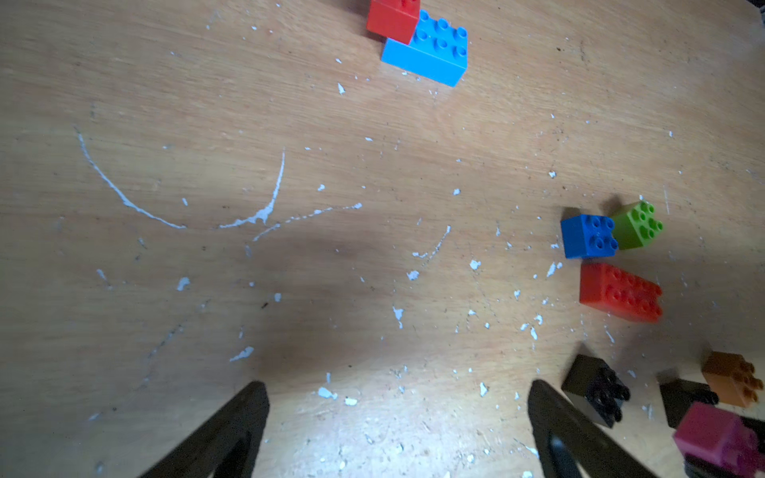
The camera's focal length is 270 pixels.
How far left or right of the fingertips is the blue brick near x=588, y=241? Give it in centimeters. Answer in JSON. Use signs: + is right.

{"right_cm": 15.6}

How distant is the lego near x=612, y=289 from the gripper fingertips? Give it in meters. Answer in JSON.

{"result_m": 0.206}

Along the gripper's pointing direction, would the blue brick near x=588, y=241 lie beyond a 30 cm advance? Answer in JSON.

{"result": false}

